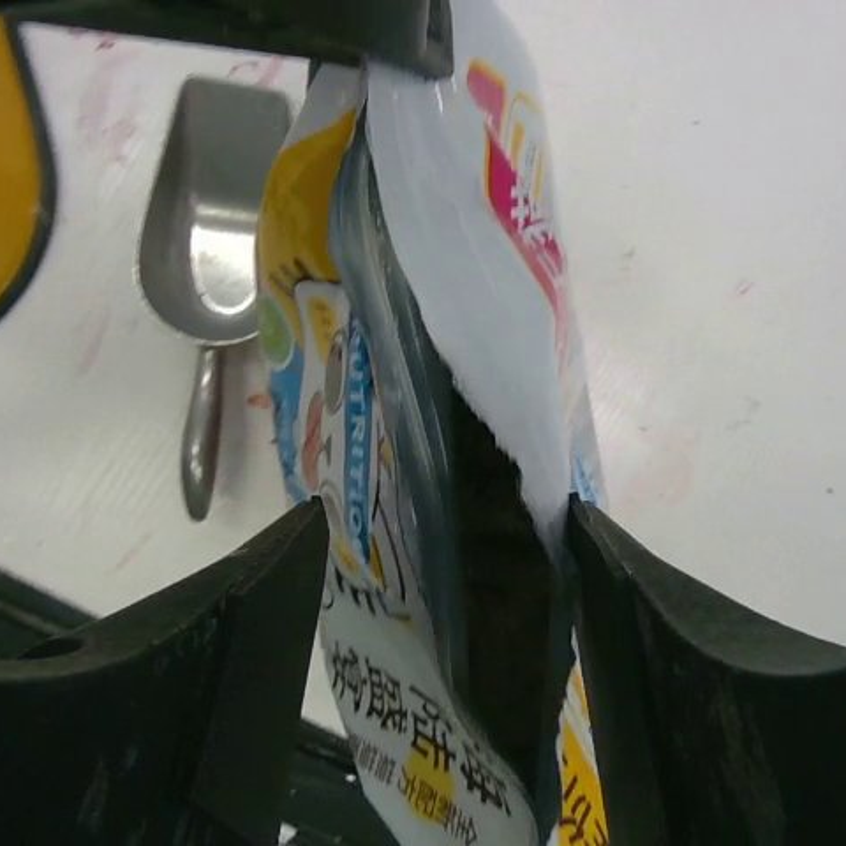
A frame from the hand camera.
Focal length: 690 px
Operator: Do I correct left or right to get aligned with the silver metal scoop? Tell me briefly.
Robot: Going by the photo, left.
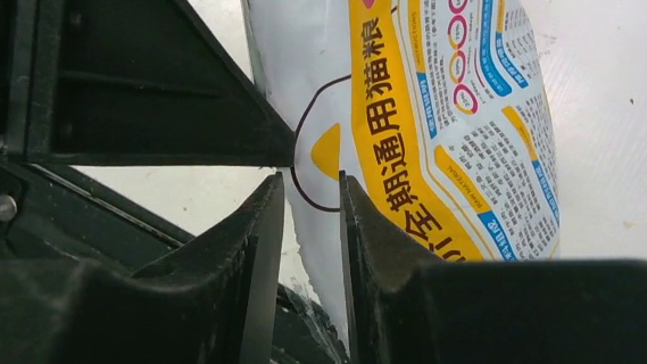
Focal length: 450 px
Operator: Do I correct left or right to get aligned with the bag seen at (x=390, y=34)? Tell me briefly.
Robot: Going by the photo, right.
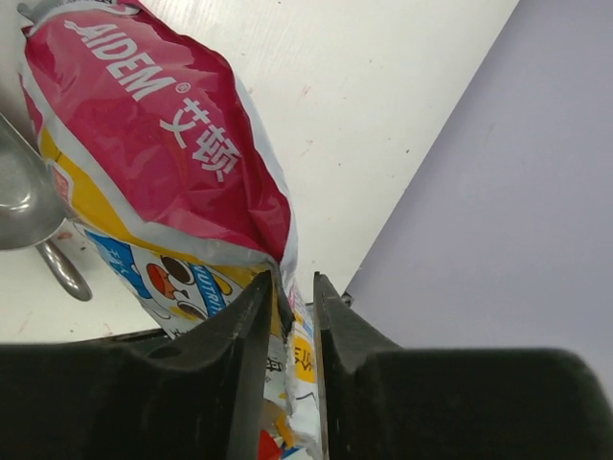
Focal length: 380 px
Operator: Do I correct left or right to get aligned with the pet food bag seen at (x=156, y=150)? Tell me briefly.
Robot: Going by the photo, left.
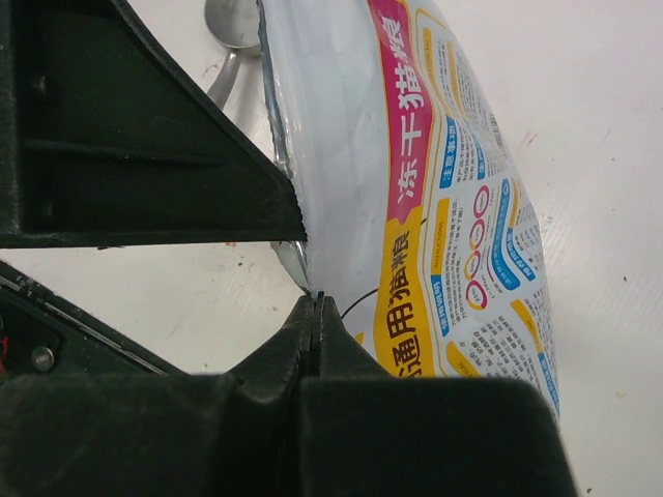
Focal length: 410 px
Operator: Do I correct left or right to get aligned with the scoop? Tell me briefly.
Robot: Going by the photo, left.
